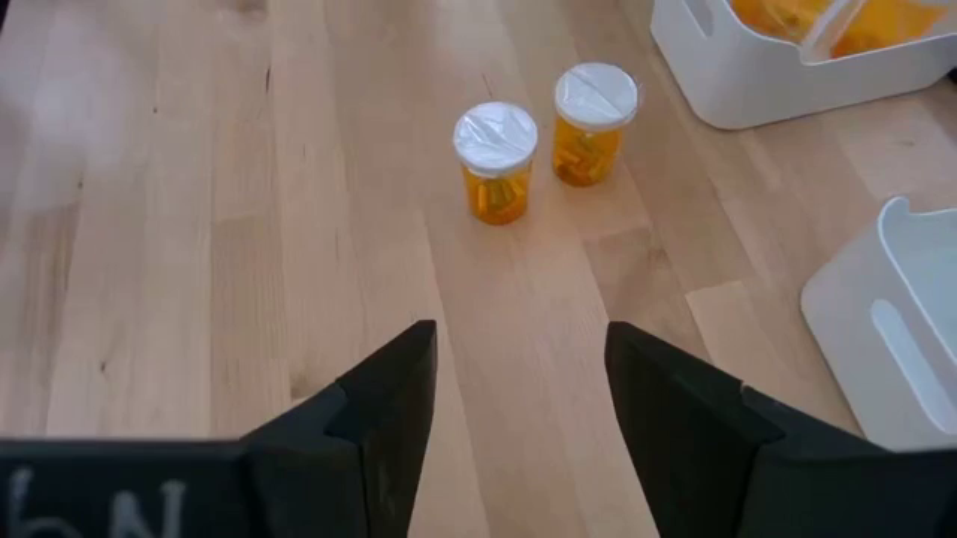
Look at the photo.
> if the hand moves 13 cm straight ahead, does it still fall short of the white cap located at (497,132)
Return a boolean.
True
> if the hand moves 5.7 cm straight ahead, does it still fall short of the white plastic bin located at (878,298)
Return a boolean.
True
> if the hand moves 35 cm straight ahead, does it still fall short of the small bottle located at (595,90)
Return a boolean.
False
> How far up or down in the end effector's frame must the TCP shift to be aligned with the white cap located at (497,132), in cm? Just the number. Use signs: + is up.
3.3
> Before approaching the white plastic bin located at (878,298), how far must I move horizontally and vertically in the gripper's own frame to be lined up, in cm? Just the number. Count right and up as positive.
(17.1, -3.4)
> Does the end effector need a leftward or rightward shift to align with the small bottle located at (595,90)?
right
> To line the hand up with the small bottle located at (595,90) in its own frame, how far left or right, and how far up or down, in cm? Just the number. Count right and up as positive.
(5.2, 5.4)
